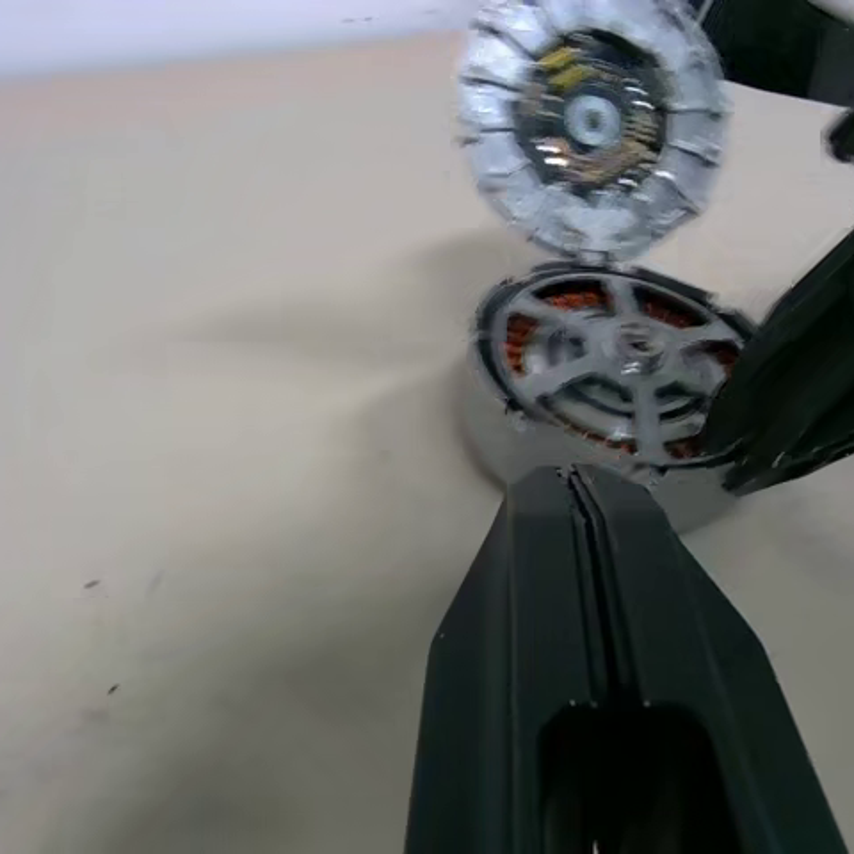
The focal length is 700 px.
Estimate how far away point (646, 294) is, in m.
0.21
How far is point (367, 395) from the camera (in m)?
0.22
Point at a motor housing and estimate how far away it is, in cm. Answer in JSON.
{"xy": [525, 435], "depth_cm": 16.5}
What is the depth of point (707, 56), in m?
0.18
